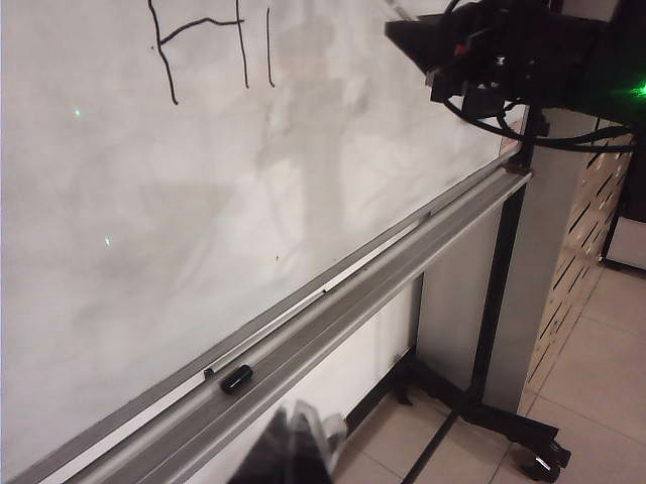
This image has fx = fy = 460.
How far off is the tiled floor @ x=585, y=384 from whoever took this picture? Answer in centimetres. Around 173.0 centimetres
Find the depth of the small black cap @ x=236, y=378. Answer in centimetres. Around 46.7 centimetres
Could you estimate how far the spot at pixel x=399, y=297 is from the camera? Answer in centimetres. Around 149.7 centimetres
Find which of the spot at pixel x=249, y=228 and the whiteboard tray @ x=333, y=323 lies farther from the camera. The whiteboard tray @ x=333, y=323
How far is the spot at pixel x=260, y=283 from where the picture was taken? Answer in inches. Around 19.3 inches
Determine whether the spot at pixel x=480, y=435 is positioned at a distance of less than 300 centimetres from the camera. Yep
